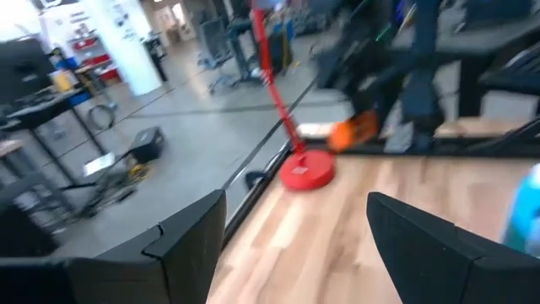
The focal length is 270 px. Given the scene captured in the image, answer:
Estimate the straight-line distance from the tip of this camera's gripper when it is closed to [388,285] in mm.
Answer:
413

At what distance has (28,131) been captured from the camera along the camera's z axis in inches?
97.67

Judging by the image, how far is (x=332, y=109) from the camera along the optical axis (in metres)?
2.992

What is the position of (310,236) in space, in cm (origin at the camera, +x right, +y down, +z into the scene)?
(7.9, 16.8, 55.7)

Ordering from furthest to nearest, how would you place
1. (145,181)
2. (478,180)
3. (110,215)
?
(145,181) → (110,215) → (478,180)

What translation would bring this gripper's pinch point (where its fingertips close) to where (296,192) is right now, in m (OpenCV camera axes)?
(0.050, 0.077, 0.575)

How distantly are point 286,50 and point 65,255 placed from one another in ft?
13.128

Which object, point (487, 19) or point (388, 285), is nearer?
point (388, 285)

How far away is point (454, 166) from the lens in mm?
602

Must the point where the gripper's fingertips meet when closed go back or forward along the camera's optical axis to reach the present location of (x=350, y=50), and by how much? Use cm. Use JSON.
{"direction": "forward", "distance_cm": 21.1}

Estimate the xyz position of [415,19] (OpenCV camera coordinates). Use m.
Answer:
(0.283, -0.267, 0.535)

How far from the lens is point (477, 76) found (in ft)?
2.586

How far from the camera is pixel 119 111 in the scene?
5.224 m

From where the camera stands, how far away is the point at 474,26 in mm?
887

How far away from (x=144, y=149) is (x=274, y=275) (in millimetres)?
2968

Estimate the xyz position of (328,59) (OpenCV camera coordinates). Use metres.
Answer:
(0.069, -0.117, 0.337)

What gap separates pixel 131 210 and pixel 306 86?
2.614 metres

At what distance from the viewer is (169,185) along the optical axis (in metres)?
2.583

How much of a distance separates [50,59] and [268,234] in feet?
9.802

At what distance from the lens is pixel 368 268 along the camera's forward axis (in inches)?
18.31

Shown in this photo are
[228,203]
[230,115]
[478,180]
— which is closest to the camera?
[478,180]

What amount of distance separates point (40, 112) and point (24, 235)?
1.096m

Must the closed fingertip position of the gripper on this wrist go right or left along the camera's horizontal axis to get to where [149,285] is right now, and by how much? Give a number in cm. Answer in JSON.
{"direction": "left", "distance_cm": 3.5}

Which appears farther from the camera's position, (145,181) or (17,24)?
(17,24)

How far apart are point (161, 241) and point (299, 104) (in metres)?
3.369

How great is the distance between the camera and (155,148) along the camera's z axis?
311.2 cm
